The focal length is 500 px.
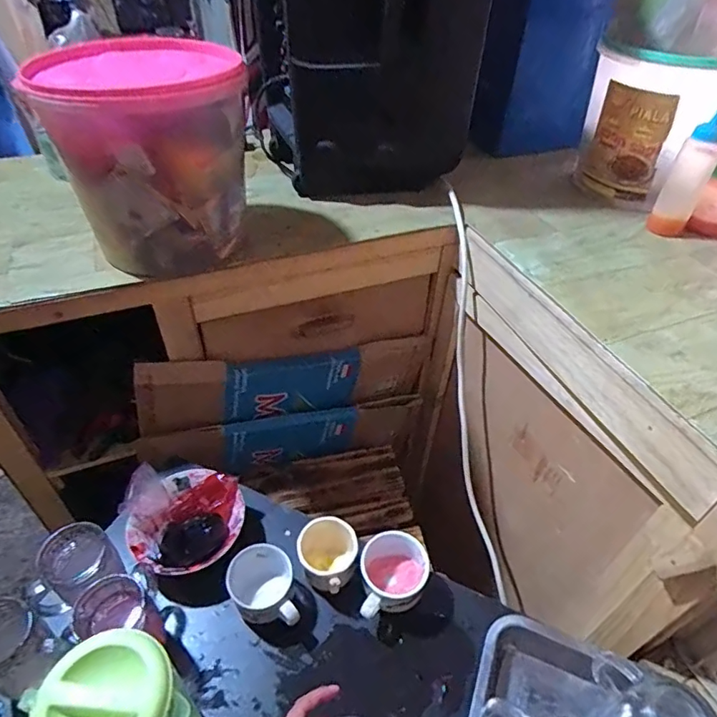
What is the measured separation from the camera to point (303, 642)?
24.98 inches

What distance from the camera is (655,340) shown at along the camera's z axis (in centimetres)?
62.2

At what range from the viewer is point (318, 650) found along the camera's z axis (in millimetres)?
629

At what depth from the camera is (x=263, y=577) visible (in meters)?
0.676

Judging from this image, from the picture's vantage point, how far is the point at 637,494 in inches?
24.85

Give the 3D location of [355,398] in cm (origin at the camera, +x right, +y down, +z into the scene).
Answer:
(-0.5, 7.8, 96.9)

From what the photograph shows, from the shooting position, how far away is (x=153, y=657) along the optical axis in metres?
0.444

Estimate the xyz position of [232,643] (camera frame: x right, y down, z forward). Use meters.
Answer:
(-0.161, 0.364, 0.636)

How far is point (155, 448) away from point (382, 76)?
0.700m

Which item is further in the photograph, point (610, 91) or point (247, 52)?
point (247, 52)

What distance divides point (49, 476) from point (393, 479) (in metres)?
0.614

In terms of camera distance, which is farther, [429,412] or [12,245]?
[429,412]

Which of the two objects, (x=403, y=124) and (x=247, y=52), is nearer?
(x=403, y=124)

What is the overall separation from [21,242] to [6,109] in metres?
1.700

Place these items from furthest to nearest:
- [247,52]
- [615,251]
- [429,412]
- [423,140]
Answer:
[247,52]
[429,412]
[423,140]
[615,251]

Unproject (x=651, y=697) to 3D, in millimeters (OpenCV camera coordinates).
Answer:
(296, 342, 505)

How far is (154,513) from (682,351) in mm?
735

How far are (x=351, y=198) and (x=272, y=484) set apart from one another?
560mm

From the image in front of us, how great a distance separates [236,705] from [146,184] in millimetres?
636

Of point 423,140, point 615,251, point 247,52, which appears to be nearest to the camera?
point 615,251

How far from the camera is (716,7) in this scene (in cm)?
70.8

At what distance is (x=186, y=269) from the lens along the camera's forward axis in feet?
2.291

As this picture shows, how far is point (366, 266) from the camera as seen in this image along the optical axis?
2.717 feet
